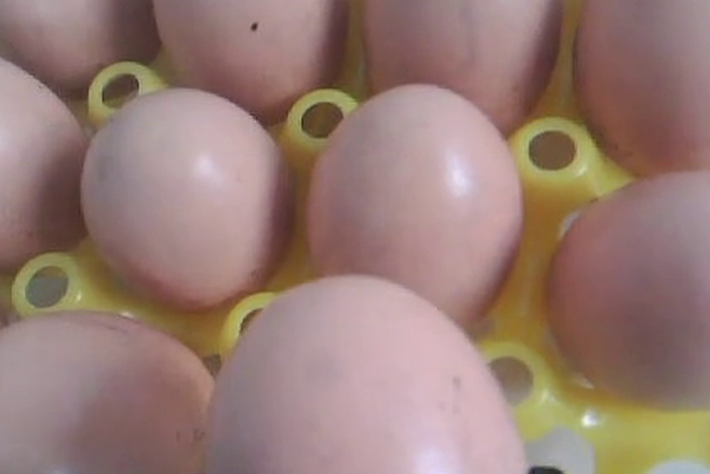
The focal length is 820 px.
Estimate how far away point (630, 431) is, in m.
0.158
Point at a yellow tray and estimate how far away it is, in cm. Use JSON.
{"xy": [563, 170], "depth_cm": 16.1}
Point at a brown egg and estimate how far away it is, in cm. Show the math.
Pixel: (685, 285)
Endpoints: (685, 173), (685, 409)
Apparent size = 409 - 173 = 236 px
Real size ≈ 4.0 cm
Distance = focal length * real size / apparent size = 820 * 4.0 / 236 = 13.9 cm
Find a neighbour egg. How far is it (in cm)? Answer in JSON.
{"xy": [76, 411], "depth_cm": 14.3}
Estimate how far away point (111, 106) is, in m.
0.185
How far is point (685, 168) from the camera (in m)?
0.160
